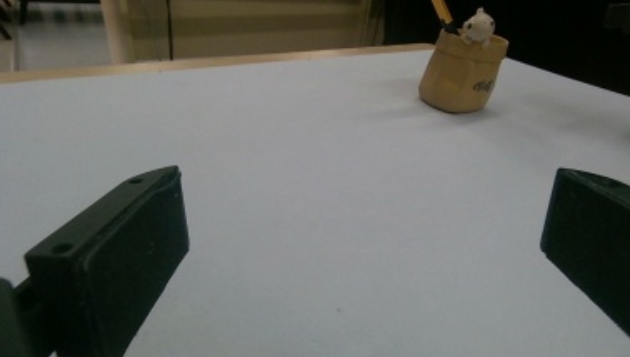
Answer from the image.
Q: Range to the surface at (380, 246)? I need it in cm.
A: 21.0 centimetres.
Q: Depth order question: does the tan pot at (462, 72) come after the surface at (600, 69) going away from the camera?
A: Nope.
Q: How far is the surface at (137, 277) from where the picture was taken? I need it in cm.
A: 7.0 centimetres.
